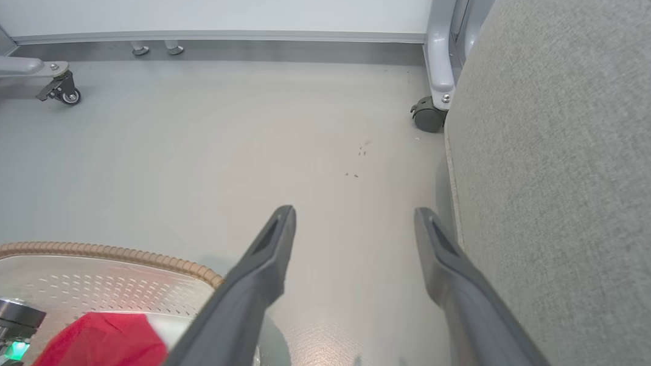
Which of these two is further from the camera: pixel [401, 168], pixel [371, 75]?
pixel [371, 75]
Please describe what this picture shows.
The picture shows two dark gripper fingers above a pale, glossy floor, with a rimmed, perforated container holding something red at the lower left, a grey textured surface on the right, and caster wheels near a white panel at the top.
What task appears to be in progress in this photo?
The task is not certain, but the gripper may be collecting or placing items in the container at the lower left.
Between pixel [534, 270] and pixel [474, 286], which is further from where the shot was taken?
pixel [534, 270]
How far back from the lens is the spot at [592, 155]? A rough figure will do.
5 in
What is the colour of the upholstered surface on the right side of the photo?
The upholstered surface on the right is grey.
